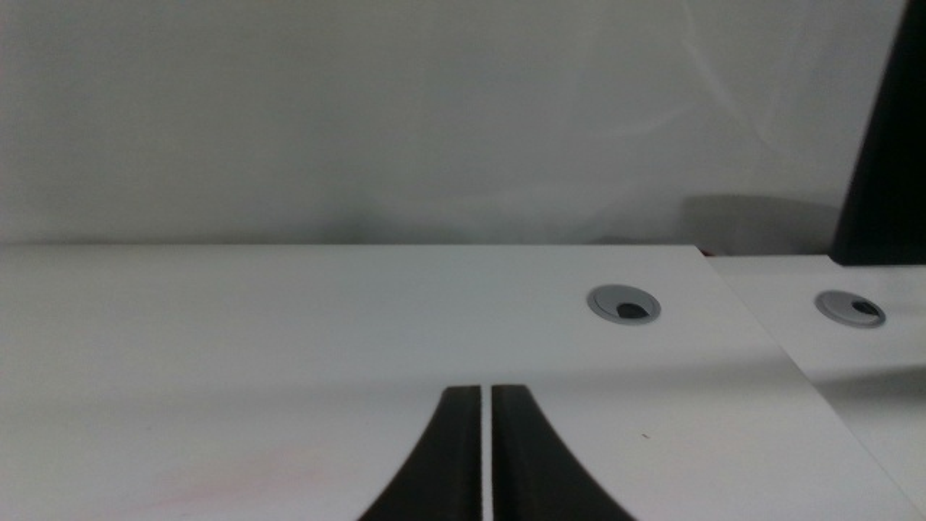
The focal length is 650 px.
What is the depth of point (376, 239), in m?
0.612
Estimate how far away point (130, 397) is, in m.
0.394
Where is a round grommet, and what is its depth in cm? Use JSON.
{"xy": [622, 304], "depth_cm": 52.1}
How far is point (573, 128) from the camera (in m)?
0.595
